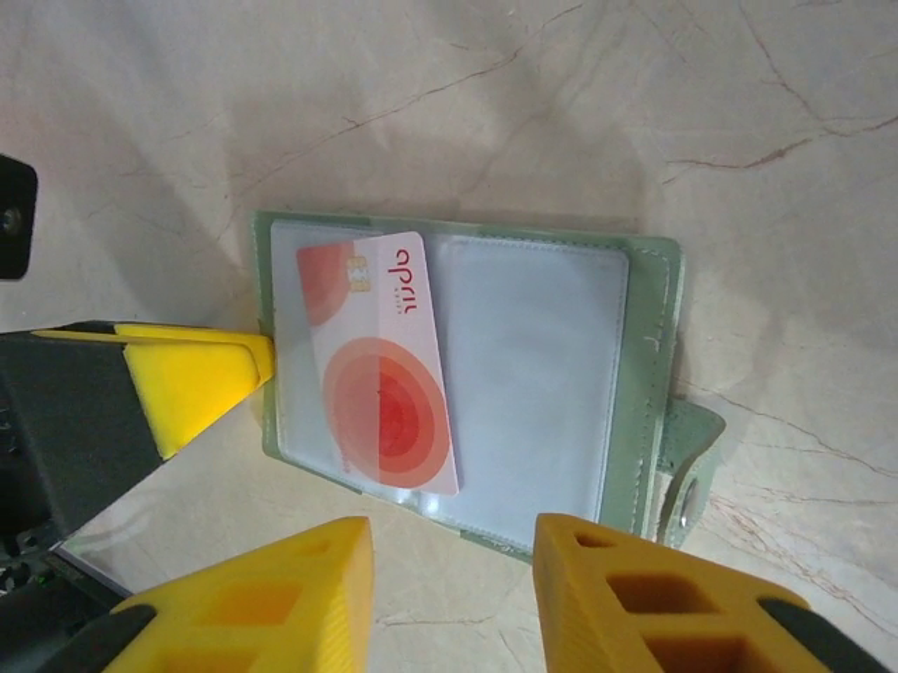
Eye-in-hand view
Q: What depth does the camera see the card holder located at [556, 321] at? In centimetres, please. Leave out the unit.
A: 15.3
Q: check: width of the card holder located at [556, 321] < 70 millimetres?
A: no
